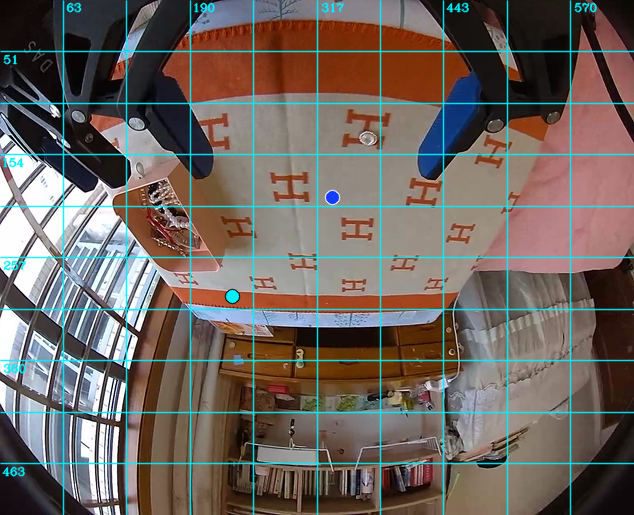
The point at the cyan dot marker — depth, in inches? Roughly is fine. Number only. 20
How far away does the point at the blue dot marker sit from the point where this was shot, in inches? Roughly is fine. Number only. 12
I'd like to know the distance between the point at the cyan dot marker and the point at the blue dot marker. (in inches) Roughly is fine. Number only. 13
